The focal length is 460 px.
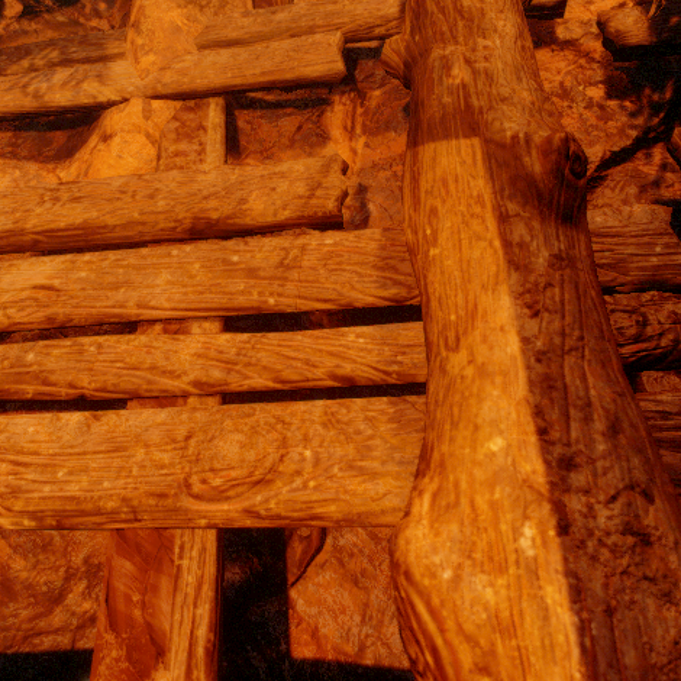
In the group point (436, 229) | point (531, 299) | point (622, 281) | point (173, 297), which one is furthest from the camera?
point (173, 297)

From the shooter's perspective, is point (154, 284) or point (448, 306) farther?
point (154, 284)

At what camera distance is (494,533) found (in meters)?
0.59

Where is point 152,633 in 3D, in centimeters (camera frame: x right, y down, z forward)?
(-35, 56, 95)

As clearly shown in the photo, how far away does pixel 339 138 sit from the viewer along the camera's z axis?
185cm

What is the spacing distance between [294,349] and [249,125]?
1258 millimetres

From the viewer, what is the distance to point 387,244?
3.95ft

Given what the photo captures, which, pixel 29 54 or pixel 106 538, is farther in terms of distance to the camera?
pixel 29 54

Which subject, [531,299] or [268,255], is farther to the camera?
[268,255]

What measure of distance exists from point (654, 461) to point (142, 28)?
2.27 meters

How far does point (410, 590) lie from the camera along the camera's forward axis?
0.60 m

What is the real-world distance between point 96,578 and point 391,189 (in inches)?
62.5

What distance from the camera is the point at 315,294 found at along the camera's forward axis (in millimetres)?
1171

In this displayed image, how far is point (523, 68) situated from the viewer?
40.9 inches

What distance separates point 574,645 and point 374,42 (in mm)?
2285

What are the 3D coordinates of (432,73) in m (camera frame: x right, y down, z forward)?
(0.23, -0.66, 1.09)

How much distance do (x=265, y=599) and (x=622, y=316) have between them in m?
1.22

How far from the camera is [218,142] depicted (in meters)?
1.67

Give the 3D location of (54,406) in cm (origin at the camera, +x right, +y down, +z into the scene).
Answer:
(-90, 20, 156)

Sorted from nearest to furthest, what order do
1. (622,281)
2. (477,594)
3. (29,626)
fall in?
1. (477,594)
2. (622,281)
3. (29,626)

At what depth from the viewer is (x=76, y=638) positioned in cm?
147

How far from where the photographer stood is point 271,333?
1.15 meters

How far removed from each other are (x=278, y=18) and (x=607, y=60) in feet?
4.28
